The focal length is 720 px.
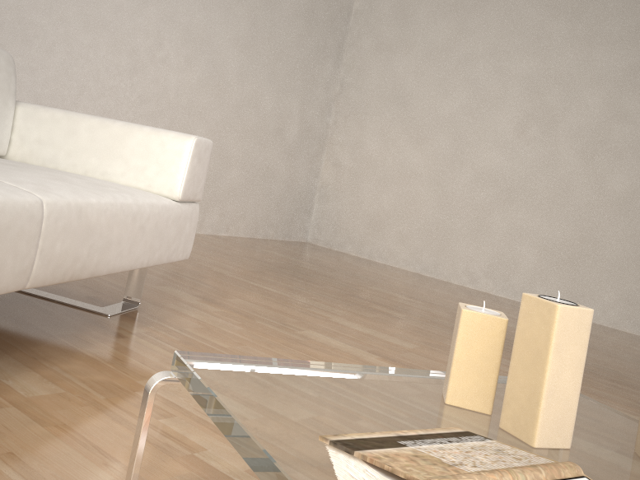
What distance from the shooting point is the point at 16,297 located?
2.16 meters

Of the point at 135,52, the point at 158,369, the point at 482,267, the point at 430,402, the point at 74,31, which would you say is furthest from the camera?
the point at 482,267

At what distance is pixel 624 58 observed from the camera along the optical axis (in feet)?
14.4

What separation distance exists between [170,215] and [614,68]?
3.40m

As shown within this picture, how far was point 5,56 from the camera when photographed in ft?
7.21

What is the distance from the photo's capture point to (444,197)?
16.6ft

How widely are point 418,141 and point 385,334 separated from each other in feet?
8.74

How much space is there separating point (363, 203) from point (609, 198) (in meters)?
1.74

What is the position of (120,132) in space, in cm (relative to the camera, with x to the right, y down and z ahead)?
(-61, -33, 217)

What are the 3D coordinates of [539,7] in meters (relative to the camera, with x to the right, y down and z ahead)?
(1.47, -1.54, 4.70)

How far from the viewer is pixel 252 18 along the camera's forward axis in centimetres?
473

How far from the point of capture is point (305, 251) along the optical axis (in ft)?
16.6

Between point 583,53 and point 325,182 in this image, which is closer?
point 583,53

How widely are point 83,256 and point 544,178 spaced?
3634mm

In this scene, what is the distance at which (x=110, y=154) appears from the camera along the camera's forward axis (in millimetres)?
2164

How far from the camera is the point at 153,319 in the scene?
2266 mm

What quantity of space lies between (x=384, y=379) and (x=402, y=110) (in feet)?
14.2

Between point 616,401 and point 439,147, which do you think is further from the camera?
point 439,147

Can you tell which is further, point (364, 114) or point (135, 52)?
point (364, 114)

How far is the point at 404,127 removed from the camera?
528 cm

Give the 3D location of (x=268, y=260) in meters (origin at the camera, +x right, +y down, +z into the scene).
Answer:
(-0.29, 0.11, 4.19)

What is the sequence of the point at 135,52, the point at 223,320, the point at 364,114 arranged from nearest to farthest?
the point at 223,320, the point at 135,52, the point at 364,114

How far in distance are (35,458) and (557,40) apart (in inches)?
169
